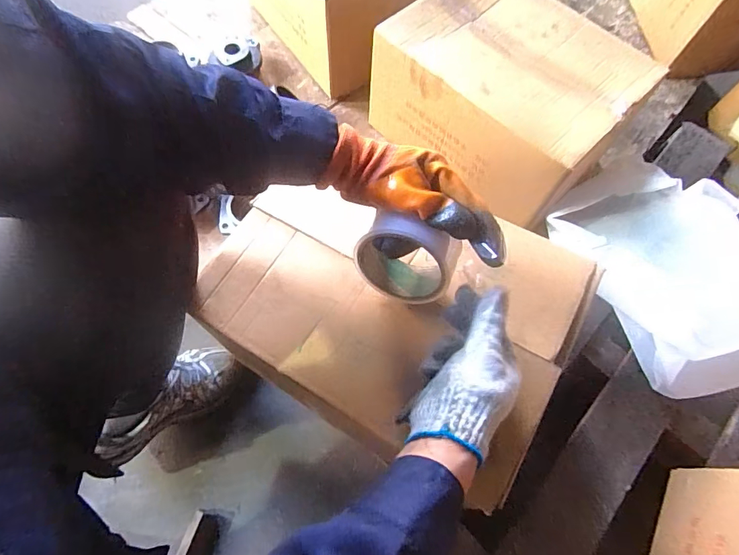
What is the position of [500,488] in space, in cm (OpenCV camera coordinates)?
(11.2, 18.0, 37.0)

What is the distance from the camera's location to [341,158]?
0.352m

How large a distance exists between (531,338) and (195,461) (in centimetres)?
57.9

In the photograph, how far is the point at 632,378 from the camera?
0.643 metres

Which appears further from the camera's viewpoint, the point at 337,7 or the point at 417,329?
the point at 337,7

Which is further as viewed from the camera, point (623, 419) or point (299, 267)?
point (623, 419)

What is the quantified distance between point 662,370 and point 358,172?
533 mm

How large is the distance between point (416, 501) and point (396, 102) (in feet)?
2.111

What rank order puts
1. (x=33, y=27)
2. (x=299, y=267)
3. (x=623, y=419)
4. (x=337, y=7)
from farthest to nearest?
(x=337, y=7), (x=623, y=419), (x=299, y=267), (x=33, y=27)

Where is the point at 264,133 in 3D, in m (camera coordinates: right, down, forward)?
(-0.080, -0.110, 0.329)

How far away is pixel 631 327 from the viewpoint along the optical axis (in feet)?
2.050

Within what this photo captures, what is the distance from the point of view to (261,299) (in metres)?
0.458

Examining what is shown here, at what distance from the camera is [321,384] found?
1.368 feet

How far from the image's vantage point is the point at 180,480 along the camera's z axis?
2.264 feet

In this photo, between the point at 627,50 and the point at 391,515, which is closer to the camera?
the point at 391,515

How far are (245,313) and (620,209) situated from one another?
0.599 m

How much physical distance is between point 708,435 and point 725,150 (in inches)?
20.67

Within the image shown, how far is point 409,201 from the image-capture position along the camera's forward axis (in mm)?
352

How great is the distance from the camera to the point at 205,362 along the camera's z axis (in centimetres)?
71.0

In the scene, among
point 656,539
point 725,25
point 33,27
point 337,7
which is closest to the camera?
point 33,27

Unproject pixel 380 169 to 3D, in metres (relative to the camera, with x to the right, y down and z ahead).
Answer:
(0.009, -0.089, 0.357)

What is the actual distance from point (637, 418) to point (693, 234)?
28.5cm

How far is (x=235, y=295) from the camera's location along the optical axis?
462 millimetres
